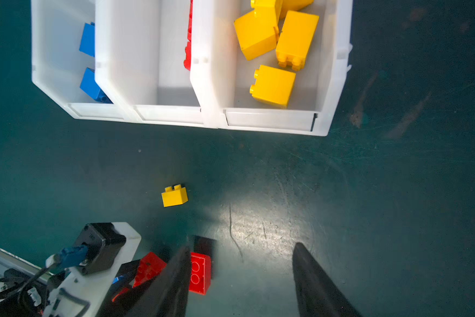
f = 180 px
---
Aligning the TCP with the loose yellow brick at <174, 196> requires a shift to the left.
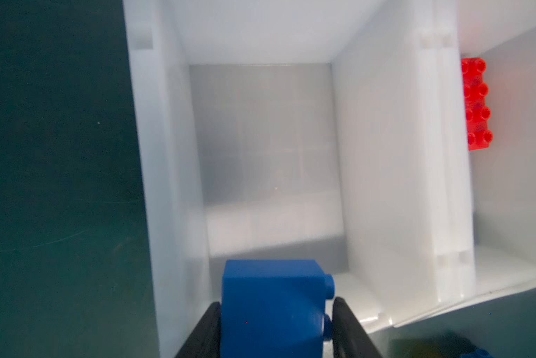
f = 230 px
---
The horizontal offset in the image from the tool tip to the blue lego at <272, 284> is 0.001 metres left.
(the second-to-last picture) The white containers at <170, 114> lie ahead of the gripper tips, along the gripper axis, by 0.158 metres.
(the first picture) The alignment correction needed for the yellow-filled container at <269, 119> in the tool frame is 0.036 metres right and 0.030 metres up.
